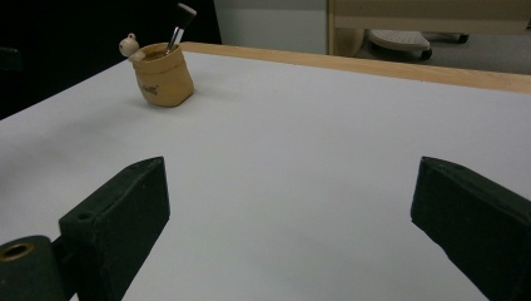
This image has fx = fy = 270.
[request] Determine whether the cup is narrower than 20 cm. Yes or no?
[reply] Yes
